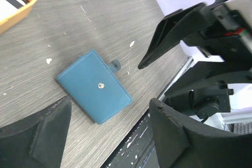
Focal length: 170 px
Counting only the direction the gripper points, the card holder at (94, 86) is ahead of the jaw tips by 7.6 centimeters.
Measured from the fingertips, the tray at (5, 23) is 17.4 centimeters away.
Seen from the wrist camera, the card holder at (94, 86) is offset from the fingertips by 2.4 centimeters left.
